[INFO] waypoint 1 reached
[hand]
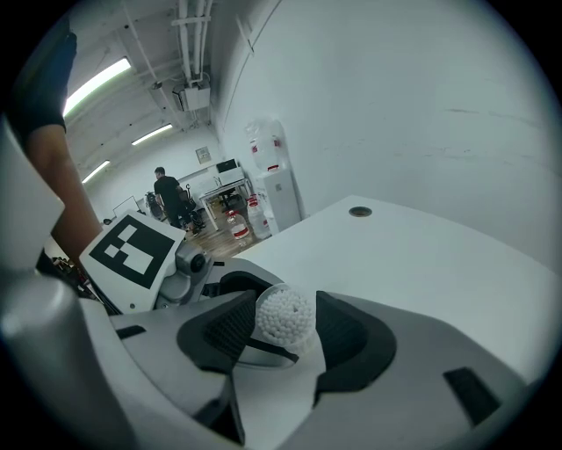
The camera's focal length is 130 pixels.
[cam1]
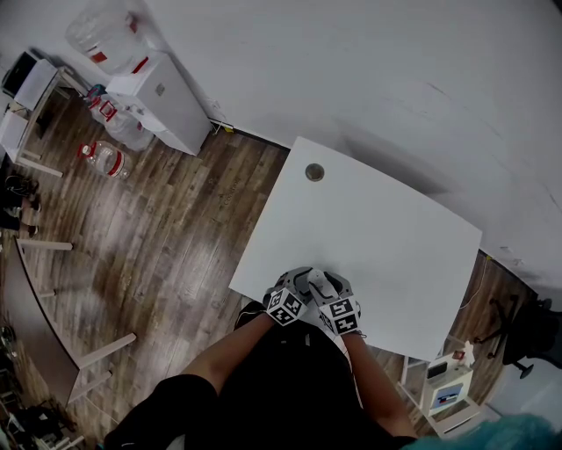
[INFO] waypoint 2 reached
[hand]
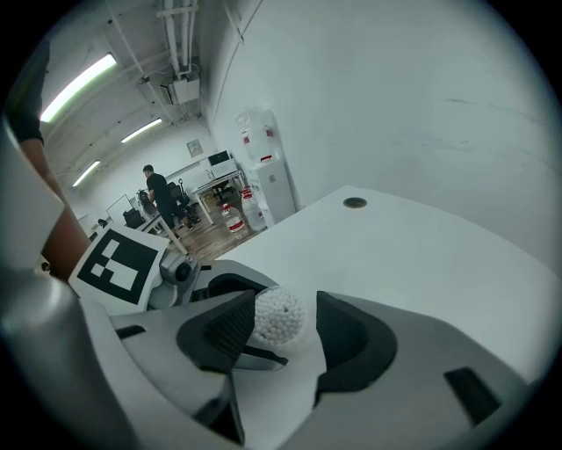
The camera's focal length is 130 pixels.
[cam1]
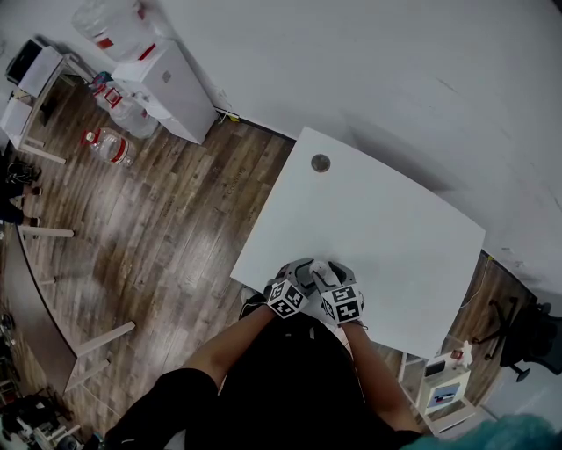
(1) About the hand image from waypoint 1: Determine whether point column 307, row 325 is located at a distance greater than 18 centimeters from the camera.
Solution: No
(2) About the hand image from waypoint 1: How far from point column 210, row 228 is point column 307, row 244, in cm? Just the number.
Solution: 305.8
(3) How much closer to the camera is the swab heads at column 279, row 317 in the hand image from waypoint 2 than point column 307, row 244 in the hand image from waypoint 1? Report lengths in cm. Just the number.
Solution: 20.5
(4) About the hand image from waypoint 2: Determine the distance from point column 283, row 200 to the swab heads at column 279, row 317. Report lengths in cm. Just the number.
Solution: 121.0
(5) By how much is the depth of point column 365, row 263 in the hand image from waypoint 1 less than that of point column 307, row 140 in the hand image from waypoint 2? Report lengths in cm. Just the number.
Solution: 56.0
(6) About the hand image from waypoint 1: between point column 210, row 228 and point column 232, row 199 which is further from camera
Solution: point column 232, row 199
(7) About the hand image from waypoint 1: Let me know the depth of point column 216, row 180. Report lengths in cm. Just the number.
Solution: 239.7
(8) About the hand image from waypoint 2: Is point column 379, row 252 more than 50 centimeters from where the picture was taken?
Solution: No
